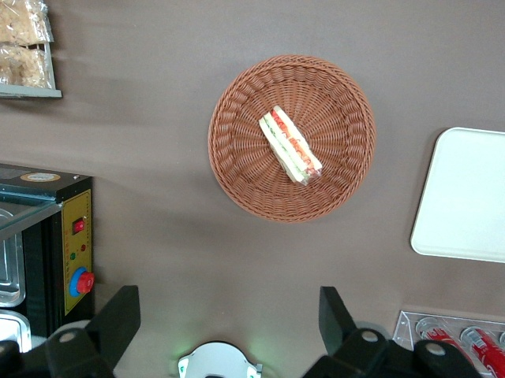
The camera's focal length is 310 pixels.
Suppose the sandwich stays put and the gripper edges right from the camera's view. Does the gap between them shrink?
Yes.
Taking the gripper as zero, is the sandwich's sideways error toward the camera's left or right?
Right.
